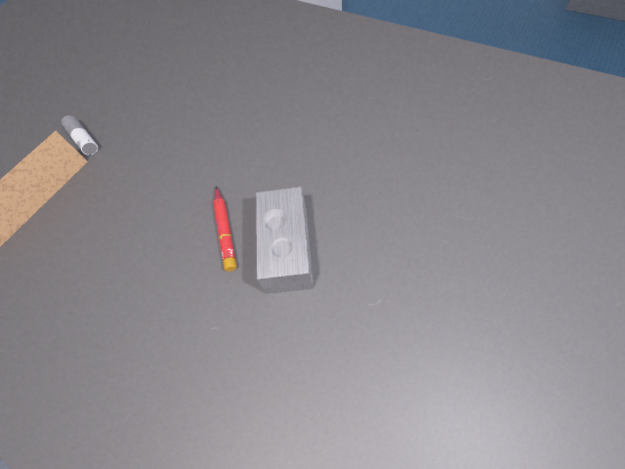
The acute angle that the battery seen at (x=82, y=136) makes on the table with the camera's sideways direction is 48 deg.
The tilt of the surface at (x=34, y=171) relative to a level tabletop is 90 deg.
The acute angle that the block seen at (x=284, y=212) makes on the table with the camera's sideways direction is 85 deg.
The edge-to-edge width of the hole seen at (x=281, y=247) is 0.019 meters.
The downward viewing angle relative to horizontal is 62 deg.
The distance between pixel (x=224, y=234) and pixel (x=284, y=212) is 0.071 meters.
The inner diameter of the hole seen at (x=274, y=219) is 0.022 meters.
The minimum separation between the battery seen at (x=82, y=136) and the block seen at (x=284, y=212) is 0.238 meters.
